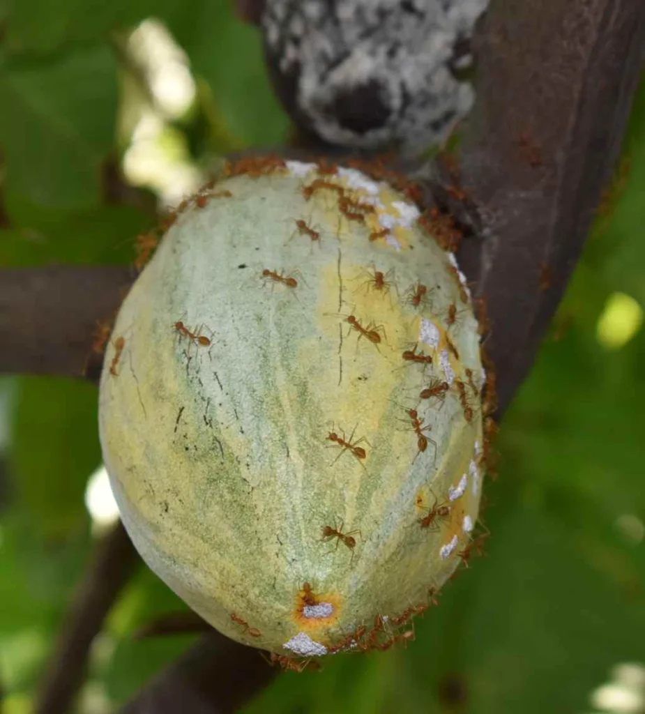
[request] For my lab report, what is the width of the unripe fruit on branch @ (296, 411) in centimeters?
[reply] 7.1 centimetres
